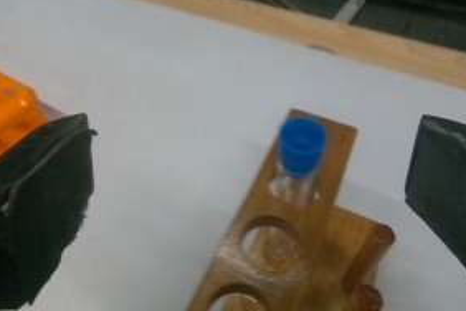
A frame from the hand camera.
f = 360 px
depth reading for the blue cap located at [301, 134]: 12.3 cm
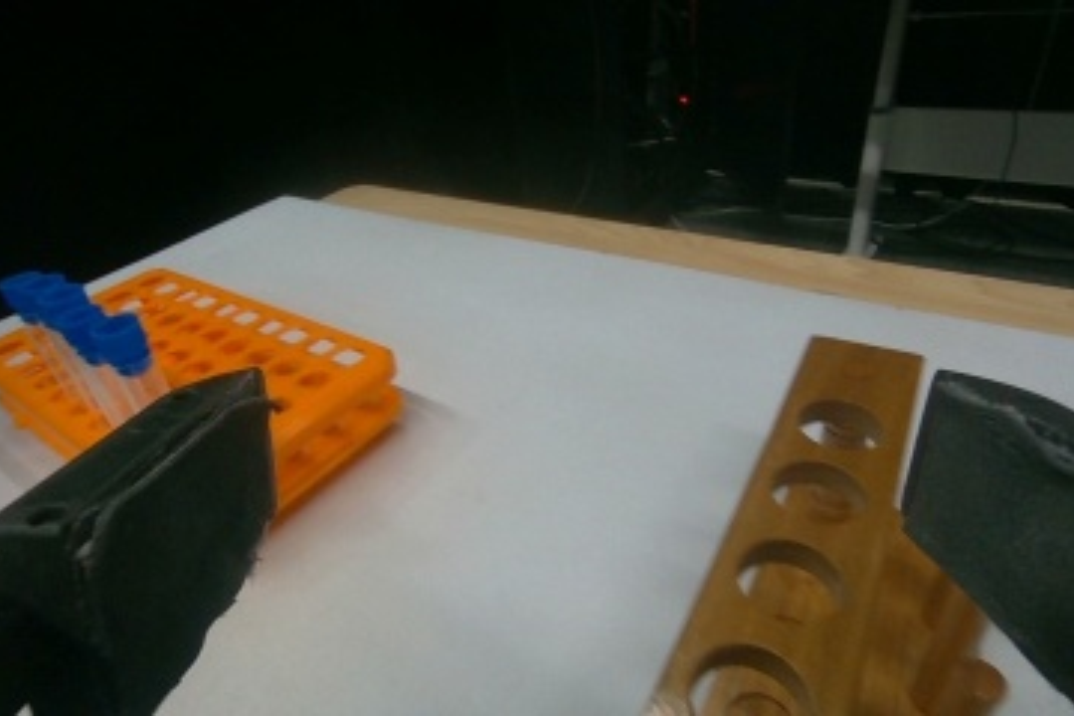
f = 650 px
depth reading for the blue cap located at [120, 335]: 22.2 cm
